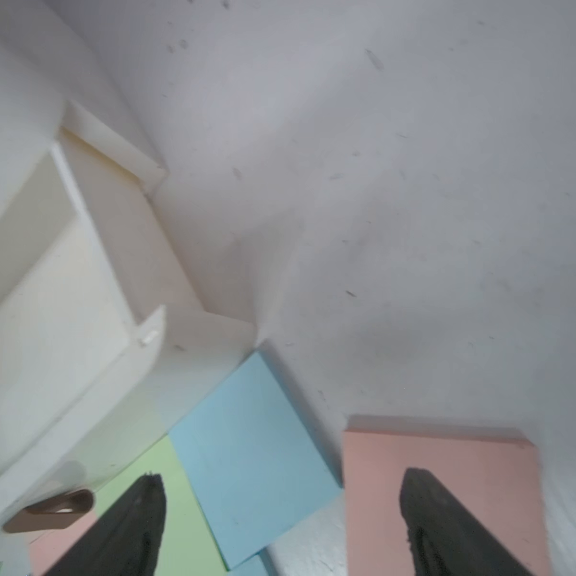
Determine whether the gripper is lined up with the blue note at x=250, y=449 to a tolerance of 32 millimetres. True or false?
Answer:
False
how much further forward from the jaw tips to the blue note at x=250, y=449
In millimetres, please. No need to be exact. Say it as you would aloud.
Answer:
Fifty-two millimetres
